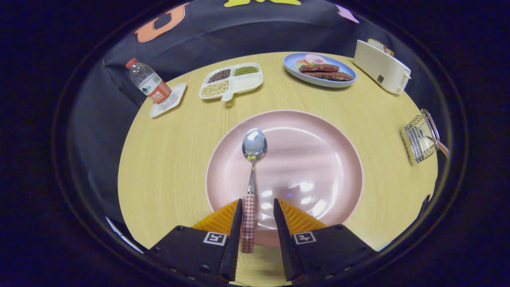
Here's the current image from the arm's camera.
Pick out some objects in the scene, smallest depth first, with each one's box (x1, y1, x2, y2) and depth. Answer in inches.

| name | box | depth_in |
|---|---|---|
| pink plate | [206, 110, 363, 247] | 6.7 |
| spoon with checkered handle | [241, 128, 267, 253] | 7.3 |
| brown sausage | [303, 72, 353, 81] | 8.4 |
| brown sausage | [299, 64, 339, 72] | 8.9 |
| white divided tray | [199, 63, 263, 102] | 10.3 |
| blue oval plate | [283, 53, 357, 88] | 11.5 |

